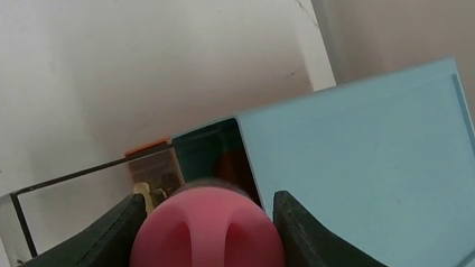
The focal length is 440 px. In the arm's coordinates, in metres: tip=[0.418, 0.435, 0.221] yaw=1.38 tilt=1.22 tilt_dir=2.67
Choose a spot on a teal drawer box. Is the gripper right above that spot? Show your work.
Teal drawer box: at (376, 154)
Spot straight below the gripper: (50, 231)
Error right in the picture ≈ 0.151 m
Error up in the picture ≈ 0.044 m
Picture right, in the arm's axes = (cos(yaw), sin(yaw)) = (cos(1.38), sin(1.38)) = (0.190, 0.982)
Picture up, in the arm's axes = (-sin(yaw), cos(yaw)) = (-0.982, 0.190)
Move = error right * picture right + error up * picture up = 0.151 * (0.190, 0.982) + 0.044 * (-0.982, 0.190) = (-0.015, 0.157) m
Goal = tip + move = (0.418, 0.435) + (-0.015, 0.157) = (0.403, 0.592) m
Distance to move = sqrt((-0.015)^2 + 0.157^2) = 0.158 m
Lined up (within 0.02 m)? 0.158 >= 0.02, so no
